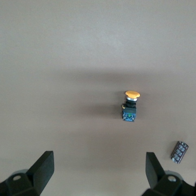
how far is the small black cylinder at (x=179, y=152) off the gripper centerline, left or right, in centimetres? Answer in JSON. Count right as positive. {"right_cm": 21.5}
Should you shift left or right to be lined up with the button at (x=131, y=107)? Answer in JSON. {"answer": "right"}
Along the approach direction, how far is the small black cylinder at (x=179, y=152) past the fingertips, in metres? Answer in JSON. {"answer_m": 0.291}
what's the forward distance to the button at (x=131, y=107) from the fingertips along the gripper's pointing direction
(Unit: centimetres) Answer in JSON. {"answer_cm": 26.9}
